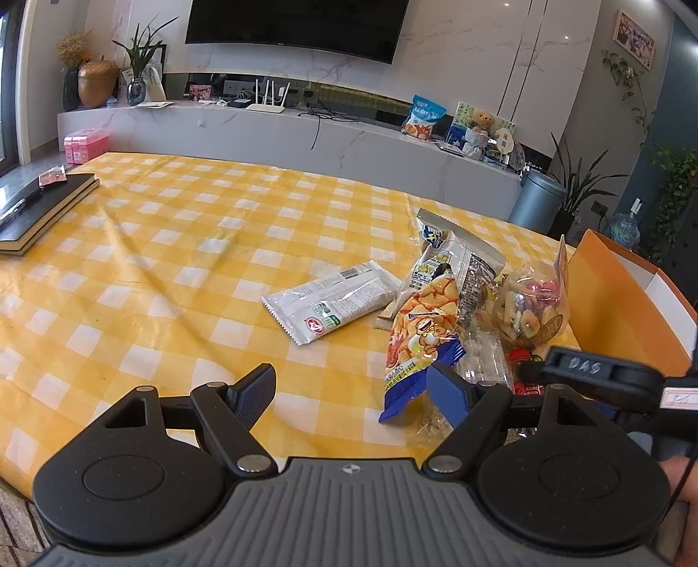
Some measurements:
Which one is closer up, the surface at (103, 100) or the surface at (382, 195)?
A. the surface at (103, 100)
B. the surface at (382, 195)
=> B
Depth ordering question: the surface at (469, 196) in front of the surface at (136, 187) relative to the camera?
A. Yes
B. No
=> B
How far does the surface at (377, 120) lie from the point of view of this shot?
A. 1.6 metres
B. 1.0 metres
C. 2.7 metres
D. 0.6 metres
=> A
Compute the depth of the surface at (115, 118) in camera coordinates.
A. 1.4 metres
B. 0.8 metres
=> A
